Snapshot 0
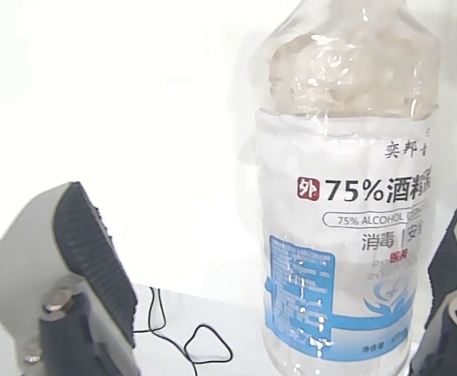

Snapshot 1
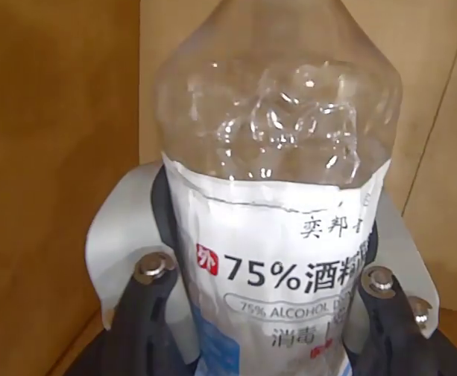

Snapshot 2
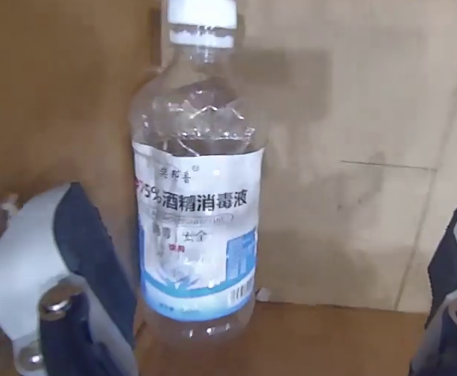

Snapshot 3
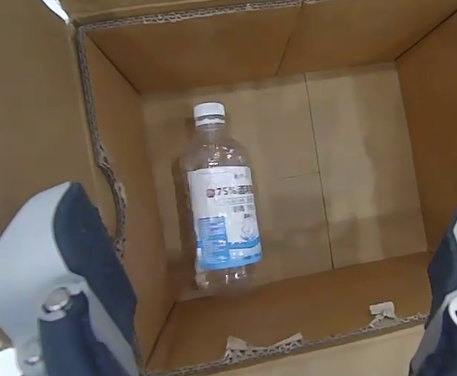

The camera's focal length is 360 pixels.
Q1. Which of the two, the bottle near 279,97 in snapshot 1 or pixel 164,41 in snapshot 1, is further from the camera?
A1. pixel 164,41 in snapshot 1

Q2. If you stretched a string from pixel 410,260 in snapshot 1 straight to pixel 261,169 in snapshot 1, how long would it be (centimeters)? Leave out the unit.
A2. 5.6

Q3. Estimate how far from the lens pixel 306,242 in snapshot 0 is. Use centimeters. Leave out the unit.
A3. 10.9

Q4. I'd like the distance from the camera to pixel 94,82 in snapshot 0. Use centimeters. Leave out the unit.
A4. 20.7

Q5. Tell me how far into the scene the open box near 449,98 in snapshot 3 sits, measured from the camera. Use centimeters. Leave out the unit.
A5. 30.4

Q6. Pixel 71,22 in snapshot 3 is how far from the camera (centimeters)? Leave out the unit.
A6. 23.4

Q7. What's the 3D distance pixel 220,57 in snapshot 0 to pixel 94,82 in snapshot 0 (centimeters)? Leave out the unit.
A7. 7.9

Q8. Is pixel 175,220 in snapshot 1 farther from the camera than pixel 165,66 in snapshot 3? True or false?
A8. false

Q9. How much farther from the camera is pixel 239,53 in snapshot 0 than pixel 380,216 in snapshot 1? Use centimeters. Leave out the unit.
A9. 5.5

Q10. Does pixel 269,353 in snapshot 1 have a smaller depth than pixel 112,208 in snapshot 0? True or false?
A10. true

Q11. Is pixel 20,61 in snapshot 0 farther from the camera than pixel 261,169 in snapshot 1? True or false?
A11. true

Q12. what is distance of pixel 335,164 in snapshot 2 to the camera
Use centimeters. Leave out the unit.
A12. 23.6

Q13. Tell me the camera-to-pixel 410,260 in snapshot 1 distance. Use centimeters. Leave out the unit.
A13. 9.9

